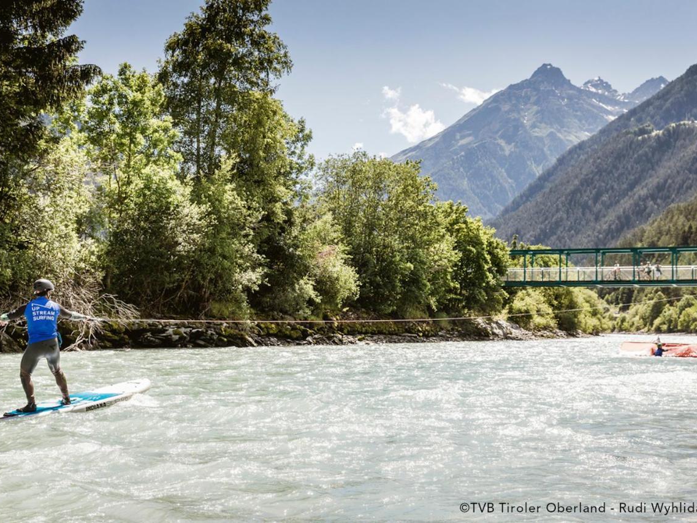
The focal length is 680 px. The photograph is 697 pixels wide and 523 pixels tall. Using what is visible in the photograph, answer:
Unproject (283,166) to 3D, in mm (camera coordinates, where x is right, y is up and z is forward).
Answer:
(-3767, 5508, 39172)

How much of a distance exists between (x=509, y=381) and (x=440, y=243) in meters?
37.9

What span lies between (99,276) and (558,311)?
53.7 meters

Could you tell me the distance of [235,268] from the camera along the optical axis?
33.4m

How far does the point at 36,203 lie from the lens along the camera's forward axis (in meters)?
25.4

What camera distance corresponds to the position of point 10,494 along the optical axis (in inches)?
272

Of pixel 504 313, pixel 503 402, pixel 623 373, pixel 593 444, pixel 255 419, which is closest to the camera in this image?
pixel 593 444

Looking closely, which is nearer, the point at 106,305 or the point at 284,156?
the point at 106,305

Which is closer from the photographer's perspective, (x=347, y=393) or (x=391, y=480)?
(x=391, y=480)

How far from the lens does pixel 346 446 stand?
9.51m

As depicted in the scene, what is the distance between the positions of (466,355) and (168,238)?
1477 cm

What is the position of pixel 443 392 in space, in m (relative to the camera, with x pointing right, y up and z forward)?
(2.21, -3.03, 15.72)

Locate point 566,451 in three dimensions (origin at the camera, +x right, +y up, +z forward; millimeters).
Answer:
(2997, -2618, 9325)

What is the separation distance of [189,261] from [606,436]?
2456cm

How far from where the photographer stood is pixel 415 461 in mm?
8707

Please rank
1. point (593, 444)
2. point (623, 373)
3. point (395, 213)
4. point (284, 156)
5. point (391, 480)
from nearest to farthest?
1. point (391, 480)
2. point (593, 444)
3. point (623, 373)
4. point (284, 156)
5. point (395, 213)

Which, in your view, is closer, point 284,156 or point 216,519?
point 216,519

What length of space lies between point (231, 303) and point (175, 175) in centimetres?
874

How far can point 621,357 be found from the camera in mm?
31991

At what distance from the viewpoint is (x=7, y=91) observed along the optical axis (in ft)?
76.7

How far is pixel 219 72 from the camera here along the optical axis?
3819cm

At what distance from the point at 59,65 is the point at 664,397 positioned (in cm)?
2133

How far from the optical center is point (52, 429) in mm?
10427
